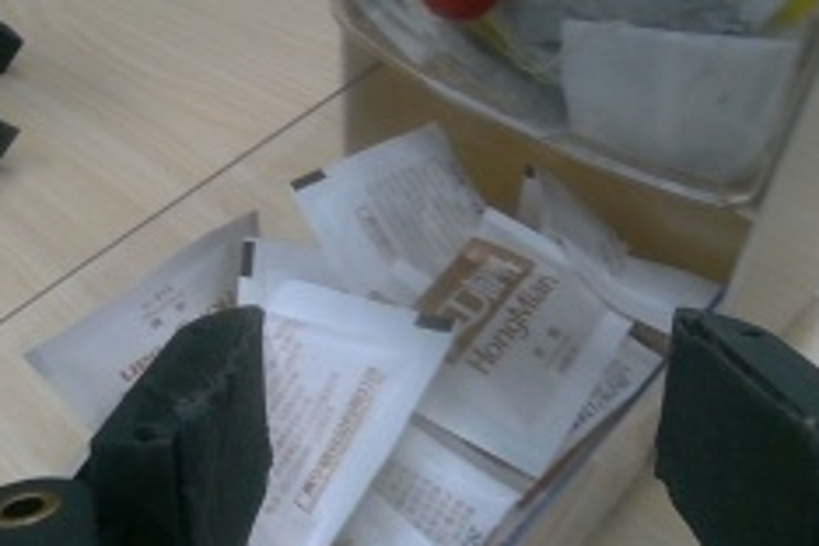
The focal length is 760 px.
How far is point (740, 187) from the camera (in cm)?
14.1
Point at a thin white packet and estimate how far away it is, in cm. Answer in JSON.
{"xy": [355, 351], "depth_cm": 17.2}
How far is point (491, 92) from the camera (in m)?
0.163
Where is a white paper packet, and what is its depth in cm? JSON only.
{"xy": [393, 204], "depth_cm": 21.3}
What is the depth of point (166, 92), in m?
0.379
